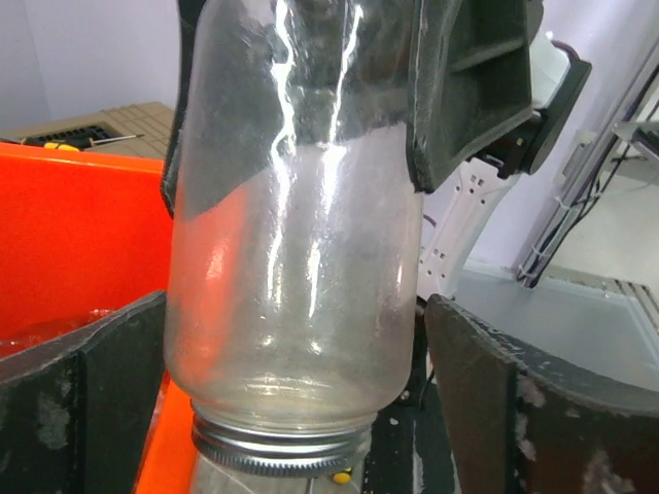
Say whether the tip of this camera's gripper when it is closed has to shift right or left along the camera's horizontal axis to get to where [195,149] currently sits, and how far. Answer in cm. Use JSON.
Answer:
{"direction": "left", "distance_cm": 2.5}

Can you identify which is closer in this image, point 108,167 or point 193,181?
point 193,181

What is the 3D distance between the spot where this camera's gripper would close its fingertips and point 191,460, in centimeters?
8.8

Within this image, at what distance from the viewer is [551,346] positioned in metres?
0.792

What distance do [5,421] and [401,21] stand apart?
0.373 feet

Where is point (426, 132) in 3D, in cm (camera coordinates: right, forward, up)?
(2.1, 9.8, 2.5)

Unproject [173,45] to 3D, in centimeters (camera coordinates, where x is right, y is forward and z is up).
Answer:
(-27.0, 75.9, 34.9)

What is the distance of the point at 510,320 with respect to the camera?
827 mm

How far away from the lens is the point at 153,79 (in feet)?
2.626

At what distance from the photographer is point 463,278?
898mm

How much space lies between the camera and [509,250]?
0.907m

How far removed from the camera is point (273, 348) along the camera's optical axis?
0.352ft

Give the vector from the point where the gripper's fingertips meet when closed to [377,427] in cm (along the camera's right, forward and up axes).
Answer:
(7.6, 45.9, -22.9)

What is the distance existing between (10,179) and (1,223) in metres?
0.044

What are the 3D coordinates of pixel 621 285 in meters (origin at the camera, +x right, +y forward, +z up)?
(0.630, 0.968, -0.083)

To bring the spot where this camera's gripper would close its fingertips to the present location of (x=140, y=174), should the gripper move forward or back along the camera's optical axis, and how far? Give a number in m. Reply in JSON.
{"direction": "forward", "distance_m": 0.177}

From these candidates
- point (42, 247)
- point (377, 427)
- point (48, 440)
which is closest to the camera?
point (48, 440)

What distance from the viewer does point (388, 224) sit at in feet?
0.368

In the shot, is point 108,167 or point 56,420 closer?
point 56,420

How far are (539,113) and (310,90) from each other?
44.3 centimetres

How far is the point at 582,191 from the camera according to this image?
2.543 feet

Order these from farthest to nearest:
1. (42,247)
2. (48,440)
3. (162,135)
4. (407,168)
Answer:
1. (162,135)
2. (42,247)
3. (407,168)
4. (48,440)

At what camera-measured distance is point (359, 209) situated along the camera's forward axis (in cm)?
10.9

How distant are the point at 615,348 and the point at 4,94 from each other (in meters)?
1.174

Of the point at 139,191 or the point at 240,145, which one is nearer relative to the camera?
the point at 240,145

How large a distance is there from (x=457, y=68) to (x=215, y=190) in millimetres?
73

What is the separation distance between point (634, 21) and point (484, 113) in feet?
2.268
